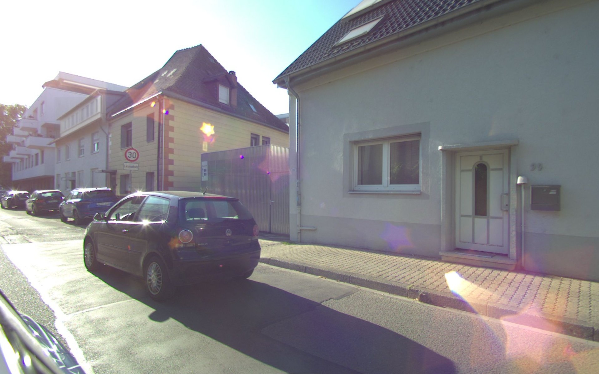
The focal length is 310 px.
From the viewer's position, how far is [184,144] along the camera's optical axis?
16.4m

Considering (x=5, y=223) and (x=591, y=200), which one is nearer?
(x=591, y=200)

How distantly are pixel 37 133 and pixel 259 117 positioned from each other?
29.9m

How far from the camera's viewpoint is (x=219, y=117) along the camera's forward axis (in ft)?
60.8

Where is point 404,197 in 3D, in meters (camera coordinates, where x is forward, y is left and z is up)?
(6.88, -2.42, -0.25)

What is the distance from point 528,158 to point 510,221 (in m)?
1.17

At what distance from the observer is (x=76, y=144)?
26470mm

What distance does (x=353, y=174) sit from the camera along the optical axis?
800cm

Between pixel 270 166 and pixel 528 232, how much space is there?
7.32 meters

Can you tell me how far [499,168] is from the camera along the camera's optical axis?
5.86 metres

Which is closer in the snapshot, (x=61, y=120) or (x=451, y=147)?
(x=451, y=147)

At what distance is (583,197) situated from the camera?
483cm

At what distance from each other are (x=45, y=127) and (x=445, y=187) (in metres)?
48.5

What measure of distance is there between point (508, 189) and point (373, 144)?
326 cm

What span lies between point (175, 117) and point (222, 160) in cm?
543

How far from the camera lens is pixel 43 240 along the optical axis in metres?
7.67

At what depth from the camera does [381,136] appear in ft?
25.7

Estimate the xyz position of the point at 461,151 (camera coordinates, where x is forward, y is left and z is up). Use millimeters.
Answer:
(6305, -3371, 686)

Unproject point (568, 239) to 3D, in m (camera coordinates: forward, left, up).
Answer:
(4.92, -4.32, -0.83)

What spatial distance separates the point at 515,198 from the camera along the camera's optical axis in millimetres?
5402

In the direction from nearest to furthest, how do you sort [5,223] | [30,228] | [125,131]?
[30,228]
[5,223]
[125,131]

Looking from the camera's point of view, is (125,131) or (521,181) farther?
(125,131)

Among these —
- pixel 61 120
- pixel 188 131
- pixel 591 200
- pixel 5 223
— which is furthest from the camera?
pixel 61 120
